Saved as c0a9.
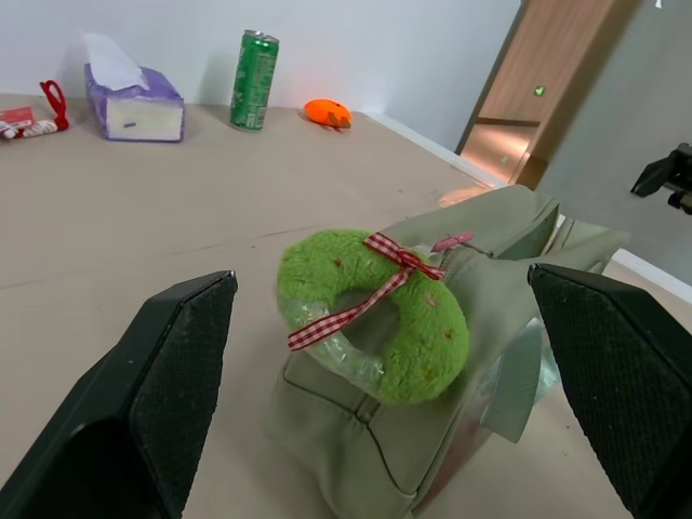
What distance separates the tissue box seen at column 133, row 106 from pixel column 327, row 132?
Roughly 36.0 cm in a straight line.
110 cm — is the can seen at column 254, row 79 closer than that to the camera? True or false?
true
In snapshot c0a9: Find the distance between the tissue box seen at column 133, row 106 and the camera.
50.6 cm from the camera.
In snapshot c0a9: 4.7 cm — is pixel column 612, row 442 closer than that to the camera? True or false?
false
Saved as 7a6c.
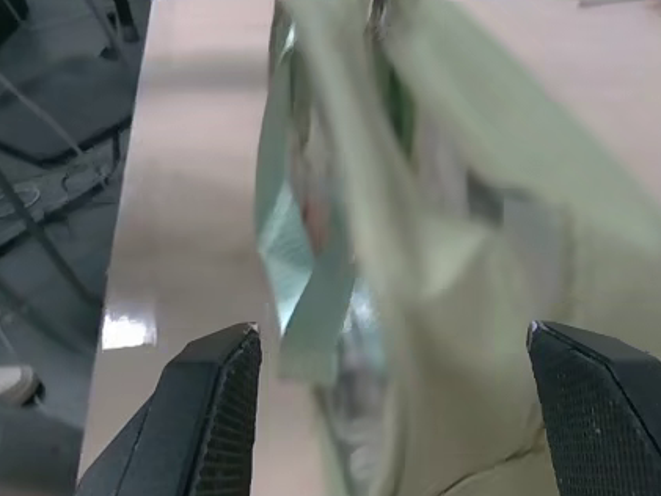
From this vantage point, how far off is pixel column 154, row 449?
Roughly 6.7 cm from the viewpoint.
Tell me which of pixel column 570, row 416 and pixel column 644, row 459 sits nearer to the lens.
Pixel column 644, row 459 is nearer.
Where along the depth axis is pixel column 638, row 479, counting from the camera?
Pixel column 638, row 479 sits about 6.7 cm away.
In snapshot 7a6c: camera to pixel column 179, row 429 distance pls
6.9 cm, roughly.
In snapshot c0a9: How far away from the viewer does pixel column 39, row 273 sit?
The camera is 30.9 cm from pixel column 39, row 273.
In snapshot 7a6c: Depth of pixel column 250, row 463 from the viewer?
Roughly 8.7 cm from the viewpoint.
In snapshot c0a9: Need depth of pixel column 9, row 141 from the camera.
About 44.6 cm.
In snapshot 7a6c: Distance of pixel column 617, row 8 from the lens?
Approximately 64.0 cm.
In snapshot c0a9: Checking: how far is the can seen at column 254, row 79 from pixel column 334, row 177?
They're about 19.1 cm apart.
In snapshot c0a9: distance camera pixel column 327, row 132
Around 78.6 cm.
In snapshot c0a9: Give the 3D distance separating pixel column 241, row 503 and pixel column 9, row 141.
They're about 45.9 cm apart.
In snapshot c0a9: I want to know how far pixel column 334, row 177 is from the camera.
62.0 cm from the camera.
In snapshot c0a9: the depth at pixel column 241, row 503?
Depth: 21.7 cm.
